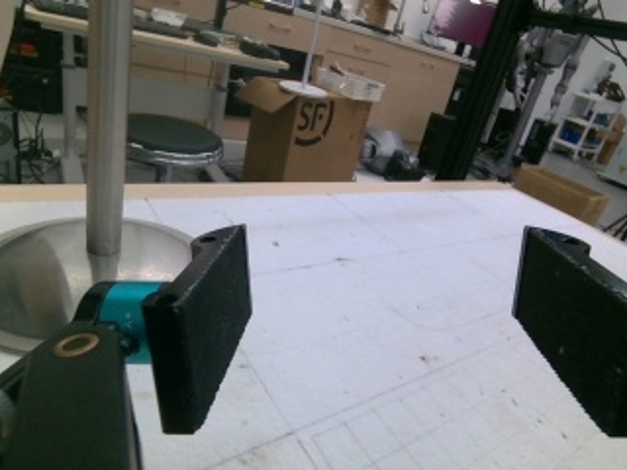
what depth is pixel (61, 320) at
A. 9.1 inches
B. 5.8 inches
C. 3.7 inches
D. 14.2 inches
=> A.
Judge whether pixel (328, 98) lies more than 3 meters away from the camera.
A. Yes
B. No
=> B.
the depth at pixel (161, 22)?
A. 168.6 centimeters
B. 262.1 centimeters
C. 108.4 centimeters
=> A.
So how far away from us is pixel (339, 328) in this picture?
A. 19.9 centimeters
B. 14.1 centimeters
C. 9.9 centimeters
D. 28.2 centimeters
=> D.
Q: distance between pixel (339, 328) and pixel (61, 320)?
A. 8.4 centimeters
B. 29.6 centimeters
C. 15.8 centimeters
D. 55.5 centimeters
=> C.
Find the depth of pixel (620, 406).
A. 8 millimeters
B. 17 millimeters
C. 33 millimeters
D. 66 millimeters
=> D.
